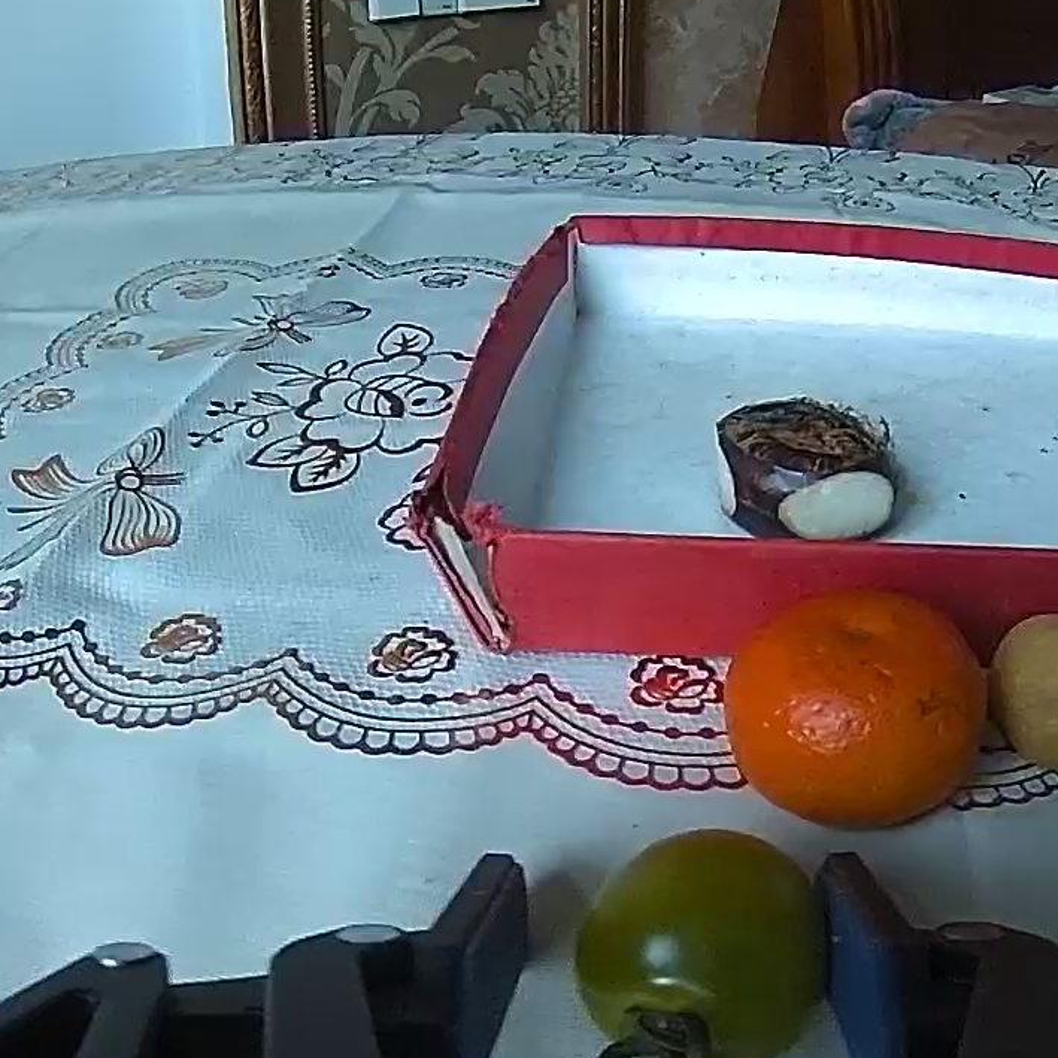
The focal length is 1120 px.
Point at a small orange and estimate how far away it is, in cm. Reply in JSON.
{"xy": [858, 702], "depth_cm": 17.5}
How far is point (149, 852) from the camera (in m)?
0.176
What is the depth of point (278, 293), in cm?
40.0
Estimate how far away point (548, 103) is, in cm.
101.9
